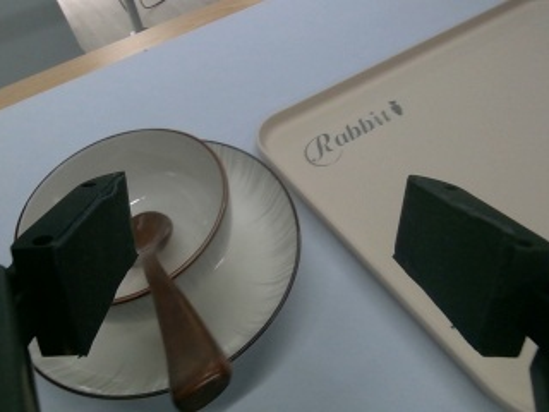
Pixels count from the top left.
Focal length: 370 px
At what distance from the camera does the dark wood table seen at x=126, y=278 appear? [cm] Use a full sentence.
I'd need a view that shows the dark wood table, and this one doesn't.
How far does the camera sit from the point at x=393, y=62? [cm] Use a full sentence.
The distance between the lens and the point at x=393, y=62 is 36.2 centimetres.
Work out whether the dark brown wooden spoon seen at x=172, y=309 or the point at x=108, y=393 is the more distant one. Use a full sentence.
Comparing how far the dark brown wooden spoon seen at x=172, y=309 and the point at x=108, y=393 are from the camera, the farther is the point at x=108, y=393.
